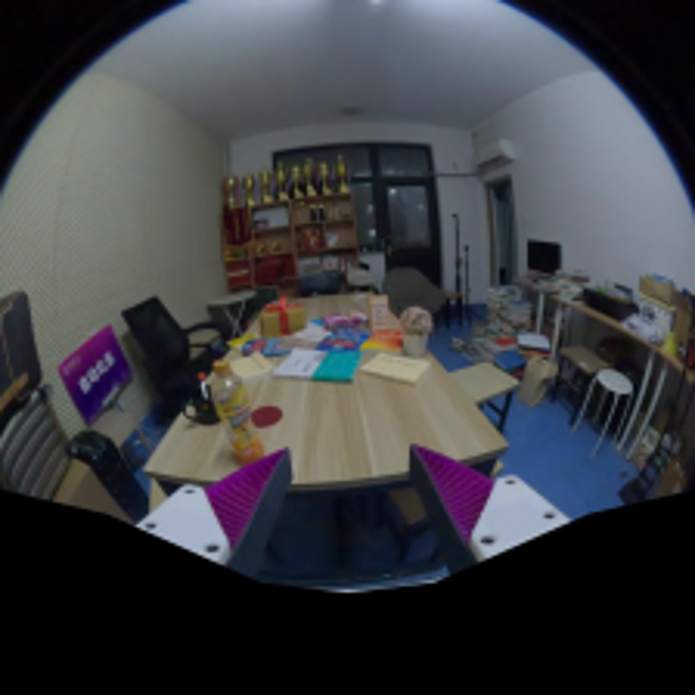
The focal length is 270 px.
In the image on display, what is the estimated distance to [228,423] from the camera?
45.7 cm

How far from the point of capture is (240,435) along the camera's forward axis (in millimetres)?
470

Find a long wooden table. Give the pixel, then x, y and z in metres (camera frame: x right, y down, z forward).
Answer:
(336,423), at (-0.027, 0.183, 0.630)

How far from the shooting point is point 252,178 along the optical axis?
3.033m

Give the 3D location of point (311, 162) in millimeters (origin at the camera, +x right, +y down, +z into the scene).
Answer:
(-499, -2541, 3108)

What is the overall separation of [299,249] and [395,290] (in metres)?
1.371

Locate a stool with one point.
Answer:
(612,383)

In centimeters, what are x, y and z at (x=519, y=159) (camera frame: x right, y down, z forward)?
(205.5, -223.2, 211.0)

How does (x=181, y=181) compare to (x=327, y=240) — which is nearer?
(x=181, y=181)

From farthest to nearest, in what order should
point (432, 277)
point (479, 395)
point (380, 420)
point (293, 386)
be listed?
point (432, 277), point (479, 395), point (293, 386), point (380, 420)

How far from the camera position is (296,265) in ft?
11.020

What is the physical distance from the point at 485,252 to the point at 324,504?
4.074m

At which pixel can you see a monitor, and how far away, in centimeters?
(544, 262), 219.6 centimeters

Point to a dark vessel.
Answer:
(206, 395)

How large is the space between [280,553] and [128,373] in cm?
156.8

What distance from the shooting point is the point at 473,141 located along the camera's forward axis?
2973 mm

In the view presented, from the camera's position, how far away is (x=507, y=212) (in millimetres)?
3105

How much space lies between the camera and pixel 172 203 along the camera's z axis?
76.90 inches

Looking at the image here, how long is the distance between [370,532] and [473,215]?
4.179 meters

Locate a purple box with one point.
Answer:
(97, 373)

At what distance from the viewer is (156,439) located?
55.76 inches

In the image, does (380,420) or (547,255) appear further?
(547,255)
